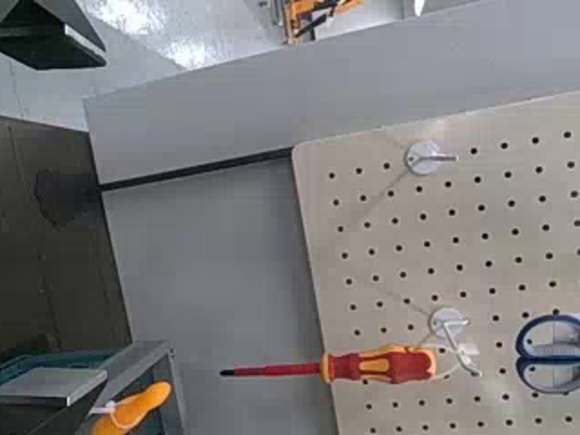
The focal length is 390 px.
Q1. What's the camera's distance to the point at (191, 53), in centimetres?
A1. 189.9 centimetres

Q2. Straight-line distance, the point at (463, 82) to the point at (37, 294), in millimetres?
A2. 489 millimetres

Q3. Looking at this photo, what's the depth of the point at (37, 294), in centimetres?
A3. 40.0 centimetres

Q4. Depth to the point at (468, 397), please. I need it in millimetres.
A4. 412 millimetres

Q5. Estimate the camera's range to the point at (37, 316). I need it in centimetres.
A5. 39.7 centimetres

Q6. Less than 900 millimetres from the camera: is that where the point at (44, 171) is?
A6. Yep

